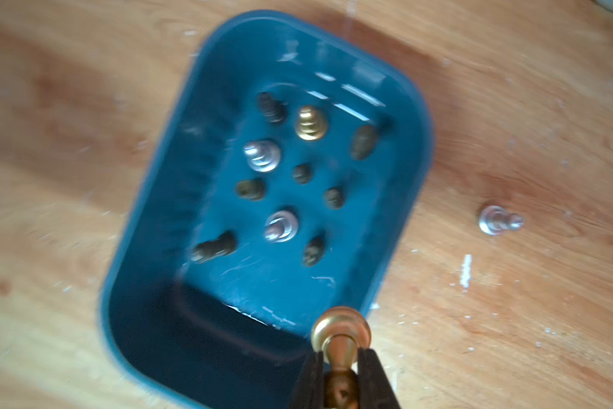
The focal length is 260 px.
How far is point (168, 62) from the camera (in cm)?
23.5
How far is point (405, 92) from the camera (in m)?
0.17
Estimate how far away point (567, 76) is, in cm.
23.7
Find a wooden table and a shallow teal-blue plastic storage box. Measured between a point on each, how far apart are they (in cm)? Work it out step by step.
Wooden table: at (583, 311), depth ≈ 24.3 cm
Shallow teal-blue plastic storage box: at (145, 238), depth ≈ 18.6 cm
Gap across the image ≈ 37.0 cm
Depth gap = 24.3 − 18.6 = 5.7 cm
Straight-line distance = √(gap across the image² + depth gap²) = √(37.0² + 5.7²) = 37.4 cm
